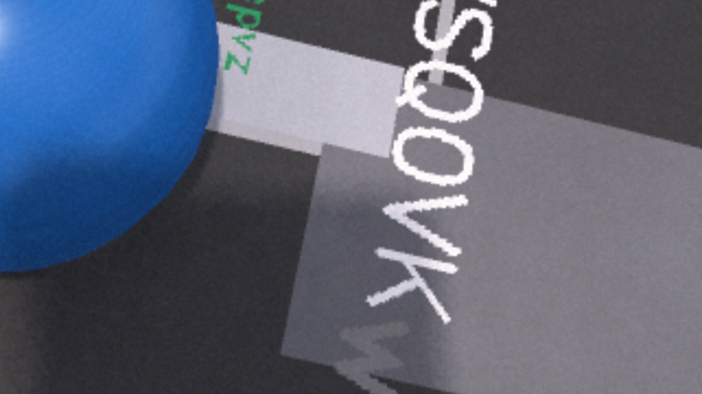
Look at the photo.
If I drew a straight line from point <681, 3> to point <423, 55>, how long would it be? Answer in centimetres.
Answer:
5.8
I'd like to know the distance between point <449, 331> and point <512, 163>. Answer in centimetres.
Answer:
3.6
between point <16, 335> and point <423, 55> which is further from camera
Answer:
point <423, 55>
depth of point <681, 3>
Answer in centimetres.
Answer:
24.6
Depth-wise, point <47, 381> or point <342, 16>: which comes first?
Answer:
point <47, 381>
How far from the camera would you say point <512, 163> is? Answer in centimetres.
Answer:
22.6
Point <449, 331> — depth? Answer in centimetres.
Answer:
21.2
